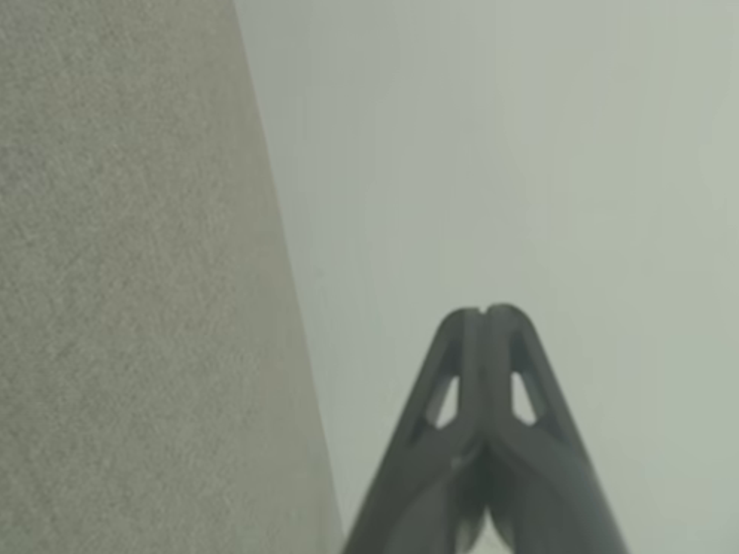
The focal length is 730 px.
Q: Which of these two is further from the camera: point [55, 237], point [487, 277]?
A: point [487, 277]
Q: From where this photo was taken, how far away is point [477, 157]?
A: 630 millimetres
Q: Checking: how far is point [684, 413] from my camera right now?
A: 659 millimetres
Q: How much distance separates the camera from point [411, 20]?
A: 586 millimetres
